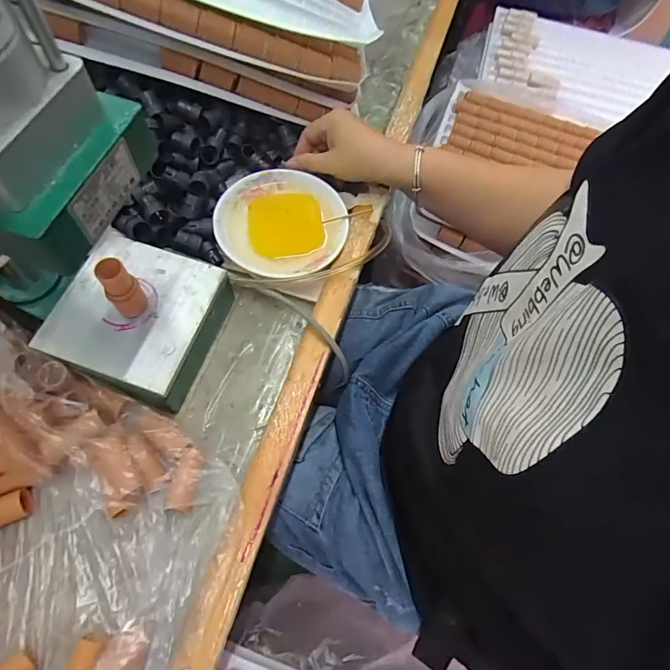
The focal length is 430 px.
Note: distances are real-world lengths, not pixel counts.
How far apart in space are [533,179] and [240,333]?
0.323 meters

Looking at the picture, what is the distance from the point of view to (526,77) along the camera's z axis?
0.834 meters

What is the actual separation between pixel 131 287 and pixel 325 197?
0.222 m

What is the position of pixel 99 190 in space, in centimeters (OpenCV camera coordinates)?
(-11.6, -7.2, 20.4)

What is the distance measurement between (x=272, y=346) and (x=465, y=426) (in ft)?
0.623

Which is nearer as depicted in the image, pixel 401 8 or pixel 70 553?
pixel 70 553

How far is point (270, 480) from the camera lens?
13.38 inches

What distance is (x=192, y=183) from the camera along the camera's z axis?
16.34 inches

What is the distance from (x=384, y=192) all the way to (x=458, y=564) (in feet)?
1.161

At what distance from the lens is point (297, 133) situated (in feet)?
1.585

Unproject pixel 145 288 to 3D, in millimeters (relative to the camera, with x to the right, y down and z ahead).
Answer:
(-164, -40, 364)

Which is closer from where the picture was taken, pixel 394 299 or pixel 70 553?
pixel 70 553

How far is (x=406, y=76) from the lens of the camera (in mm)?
585

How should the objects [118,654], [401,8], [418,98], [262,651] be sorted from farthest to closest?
[401,8], [418,98], [262,651], [118,654]

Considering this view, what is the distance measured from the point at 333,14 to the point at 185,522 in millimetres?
513

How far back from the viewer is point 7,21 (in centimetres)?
15.2

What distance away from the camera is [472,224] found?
1.472 feet

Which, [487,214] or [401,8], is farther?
[401,8]

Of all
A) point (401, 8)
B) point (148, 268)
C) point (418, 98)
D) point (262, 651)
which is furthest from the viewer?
point (401, 8)

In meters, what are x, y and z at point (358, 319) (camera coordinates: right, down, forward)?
(0.027, -0.019, 0.511)

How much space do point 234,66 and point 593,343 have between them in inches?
16.32

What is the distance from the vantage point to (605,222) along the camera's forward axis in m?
0.236

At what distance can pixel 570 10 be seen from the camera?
99.3 cm
